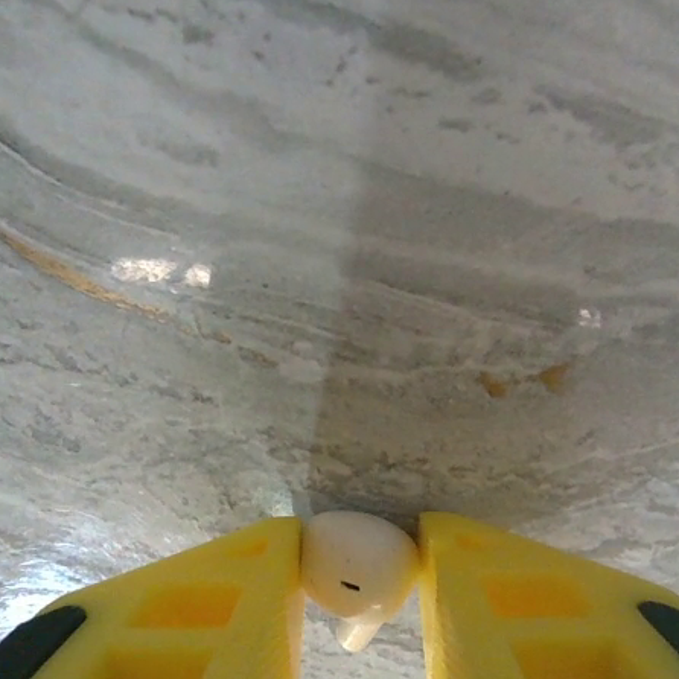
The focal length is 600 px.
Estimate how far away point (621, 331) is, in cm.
7.3
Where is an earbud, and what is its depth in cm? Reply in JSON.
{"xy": [358, 567], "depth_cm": 8.2}
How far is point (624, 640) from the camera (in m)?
0.057
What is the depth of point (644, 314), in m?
0.072
